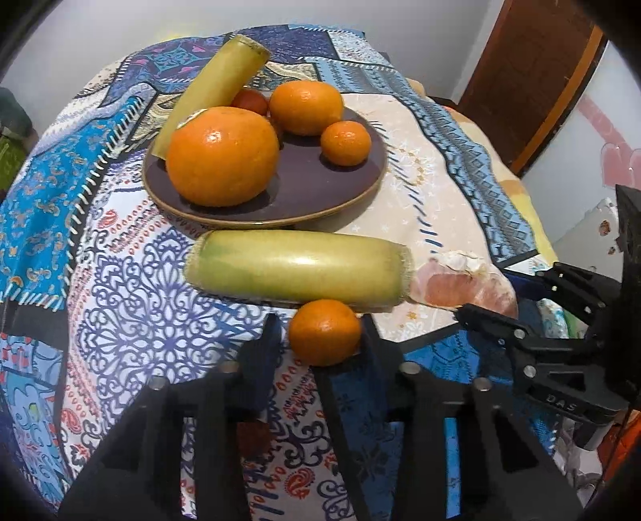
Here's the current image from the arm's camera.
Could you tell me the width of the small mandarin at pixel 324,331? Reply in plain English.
The estimated width of the small mandarin at pixel 324,331 is 3.2 centimetres.

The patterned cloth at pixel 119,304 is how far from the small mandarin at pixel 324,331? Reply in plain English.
The small mandarin at pixel 324,331 and the patterned cloth at pixel 119,304 sit about 11.8 centimetres from each other.

